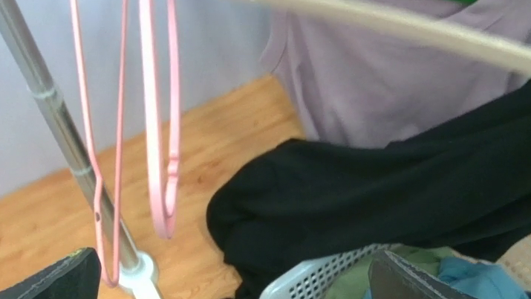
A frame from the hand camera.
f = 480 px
Left or right: which direction should I push the blue garment @ (483, 280) to close its gap with the photo's centre line?
(a) right
(b) left
b
Suppose a camera move to centre the black garment @ (463, 187) is too large. Which side of centre will the black garment @ (463, 187) end up on, right or left?
(a) left
(b) right
a
